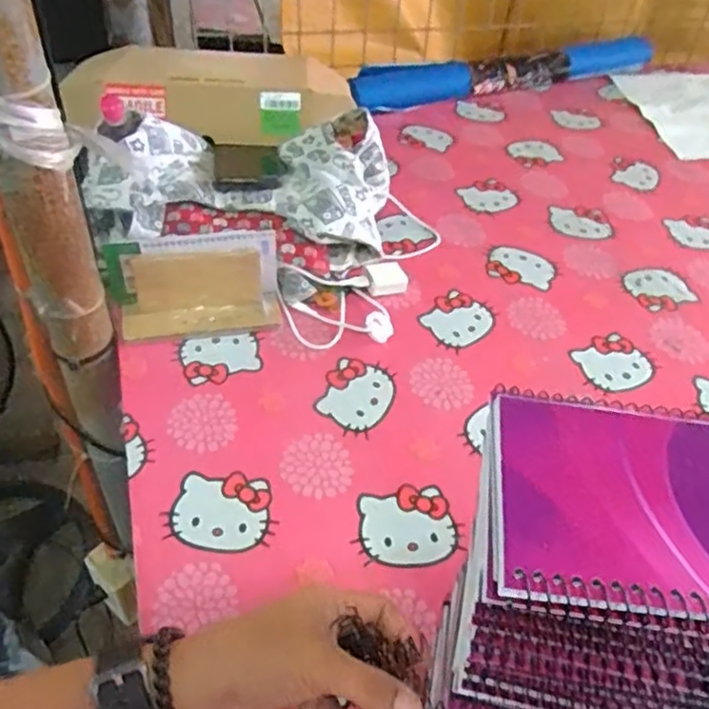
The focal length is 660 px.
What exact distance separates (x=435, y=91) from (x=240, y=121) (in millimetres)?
382

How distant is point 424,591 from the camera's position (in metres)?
0.51

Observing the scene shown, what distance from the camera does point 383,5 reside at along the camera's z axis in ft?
3.62

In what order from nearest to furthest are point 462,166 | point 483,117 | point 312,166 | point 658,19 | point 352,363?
point 352,363 < point 312,166 < point 462,166 < point 483,117 < point 658,19

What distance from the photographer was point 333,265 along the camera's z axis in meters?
0.74

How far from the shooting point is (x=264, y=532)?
1.745ft

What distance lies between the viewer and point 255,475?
1.865 feet

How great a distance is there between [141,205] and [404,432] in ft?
1.19

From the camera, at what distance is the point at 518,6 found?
1.18 metres

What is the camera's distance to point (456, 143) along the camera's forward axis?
100.6 centimetres

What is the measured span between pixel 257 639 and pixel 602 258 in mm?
662

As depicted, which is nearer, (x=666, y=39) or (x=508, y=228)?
(x=508, y=228)

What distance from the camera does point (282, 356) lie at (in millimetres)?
668

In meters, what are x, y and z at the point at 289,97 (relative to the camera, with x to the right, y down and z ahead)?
(-0.082, -0.325, 0.850)

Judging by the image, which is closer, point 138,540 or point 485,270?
point 138,540

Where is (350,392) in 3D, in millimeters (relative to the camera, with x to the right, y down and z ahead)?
(-4, 37, 641)

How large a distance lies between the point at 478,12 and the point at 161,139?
0.67 meters

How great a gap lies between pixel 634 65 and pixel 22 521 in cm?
151.1

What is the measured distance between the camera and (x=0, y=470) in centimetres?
152.2

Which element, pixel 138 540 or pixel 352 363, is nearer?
pixel 138 540

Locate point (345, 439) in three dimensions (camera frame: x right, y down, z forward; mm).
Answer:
(-8, 78, 604)

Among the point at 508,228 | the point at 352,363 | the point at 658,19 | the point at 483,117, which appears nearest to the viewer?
the point at 352,363

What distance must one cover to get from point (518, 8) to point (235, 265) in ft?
2.73
